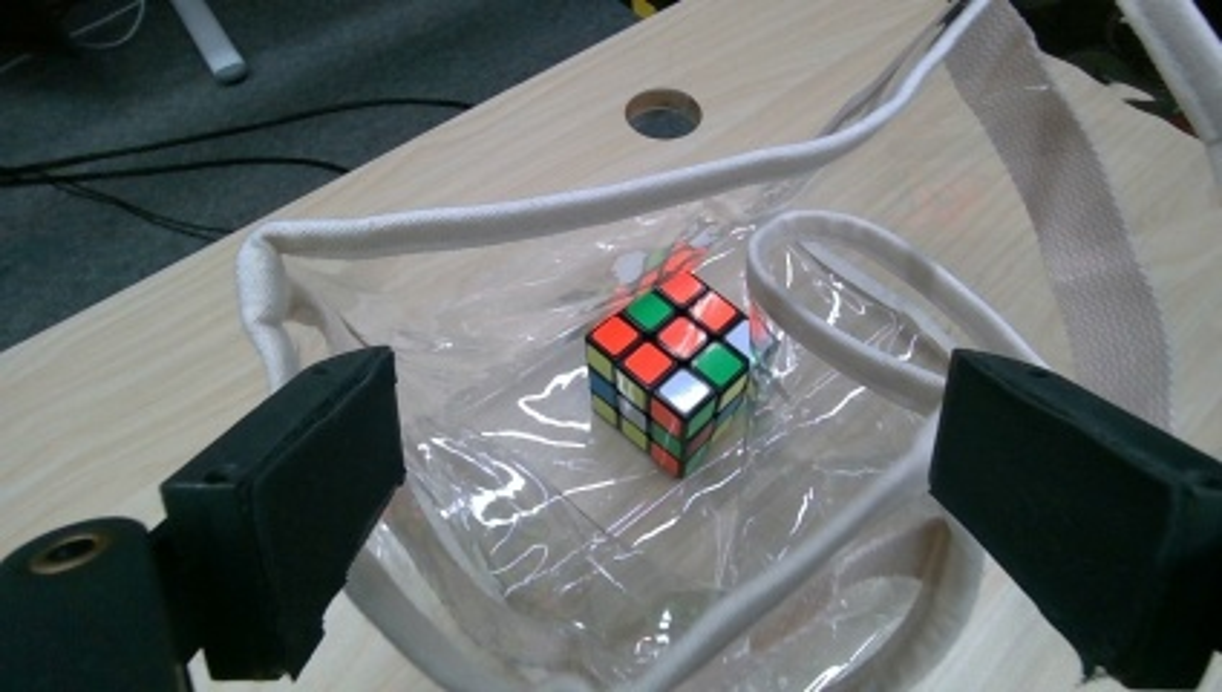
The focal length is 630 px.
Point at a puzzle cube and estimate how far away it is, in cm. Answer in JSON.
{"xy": [667, 350], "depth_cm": 25.2}
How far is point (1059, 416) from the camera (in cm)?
7.2
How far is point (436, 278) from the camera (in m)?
0.342
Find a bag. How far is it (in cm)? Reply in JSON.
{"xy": [563, 569], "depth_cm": 26.2}
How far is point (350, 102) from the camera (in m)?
1.381
